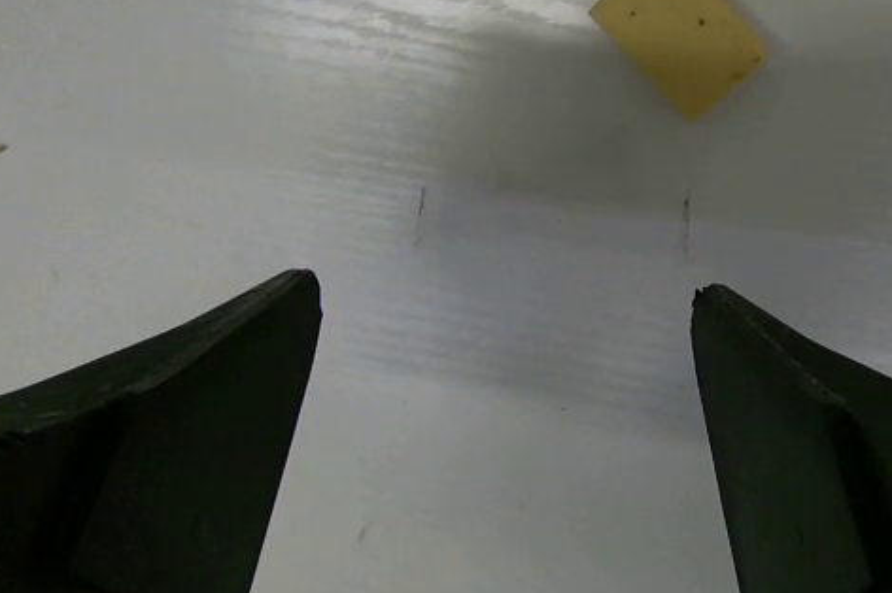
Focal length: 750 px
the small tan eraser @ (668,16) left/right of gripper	right
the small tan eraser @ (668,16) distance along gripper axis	4.6cm
